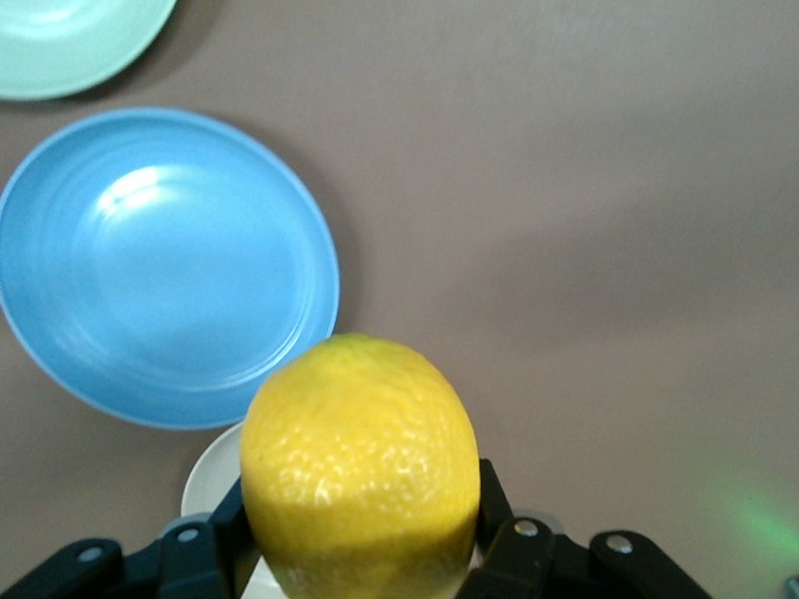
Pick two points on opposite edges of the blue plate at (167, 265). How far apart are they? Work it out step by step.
Physical span ≈ 20.2 cm
Opposite edges: (45, 370), (273, 155)
Apparent span = √((273 - 45)² + (370 - 155)²) = 313 px
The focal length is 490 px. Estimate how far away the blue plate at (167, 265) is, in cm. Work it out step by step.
Depth = focal length · physical span / apparent span = 490 · 20.2 / 313 = 31.6 cm
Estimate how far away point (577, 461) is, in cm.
38.1
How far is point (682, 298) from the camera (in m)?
0.342
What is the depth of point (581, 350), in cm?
35.0
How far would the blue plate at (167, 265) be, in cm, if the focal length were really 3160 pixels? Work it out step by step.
Depth = focal length · physical span / apparent span = 3160 · 20.2 / 313 = 203.9 cm
